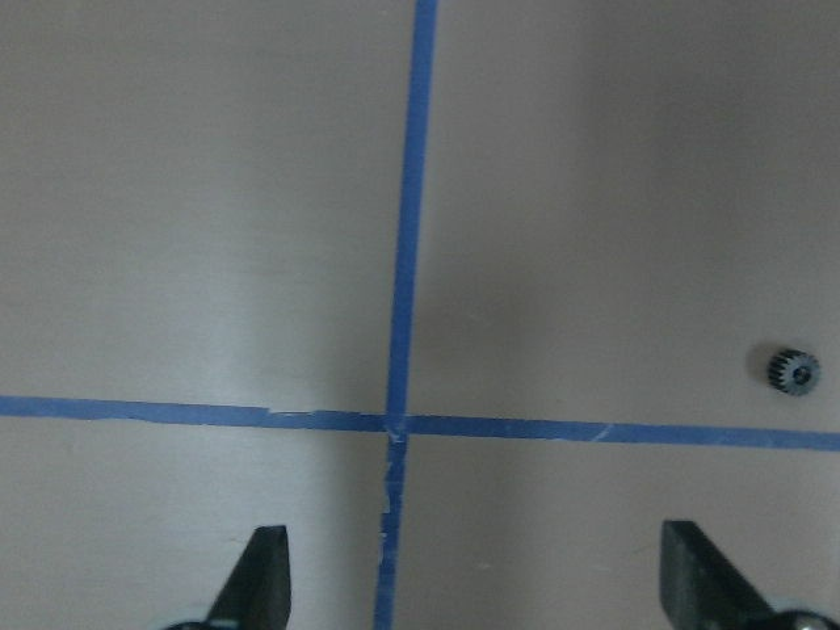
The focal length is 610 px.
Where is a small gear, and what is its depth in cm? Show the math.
Pixel: (792, 370)
Opposite edges: (786, 393), (800, 352)
Apparent size = sqrt((800 - 786)^2 + (393 - 352)^2) = 43 px
Actual size: about 2.2 cm
Depth = focal length * actual size / apparent size = 610 * 2.2 / 43 = 31.2 cm
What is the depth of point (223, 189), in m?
0.285
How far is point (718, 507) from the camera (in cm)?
31.7
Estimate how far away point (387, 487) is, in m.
0.309
